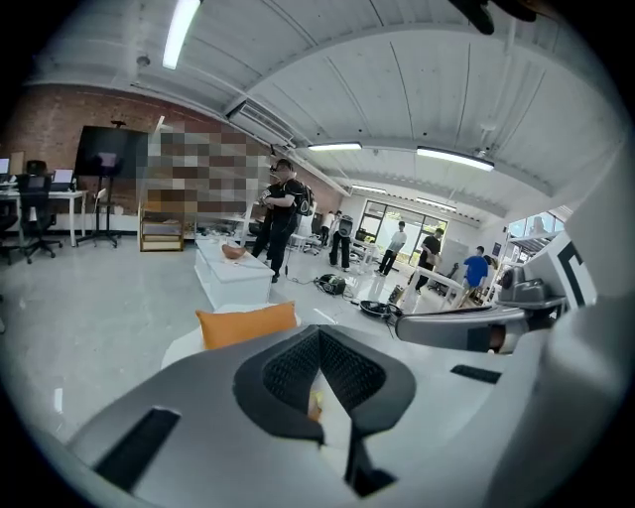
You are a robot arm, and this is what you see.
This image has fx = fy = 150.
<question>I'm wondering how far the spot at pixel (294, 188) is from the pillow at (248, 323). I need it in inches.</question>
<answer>Looks like 60.1 in.</answer>
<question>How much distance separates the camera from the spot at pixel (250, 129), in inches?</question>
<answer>Estimated at 98.3 in.</answer>
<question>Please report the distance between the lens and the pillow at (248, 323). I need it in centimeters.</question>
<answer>46.9 cm or so.</answer>
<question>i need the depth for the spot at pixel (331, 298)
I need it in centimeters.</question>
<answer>Its depth is about 204.9 cm.</answer>
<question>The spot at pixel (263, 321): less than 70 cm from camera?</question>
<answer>Yes</answer>
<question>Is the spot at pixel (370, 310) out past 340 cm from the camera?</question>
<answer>No</answer>
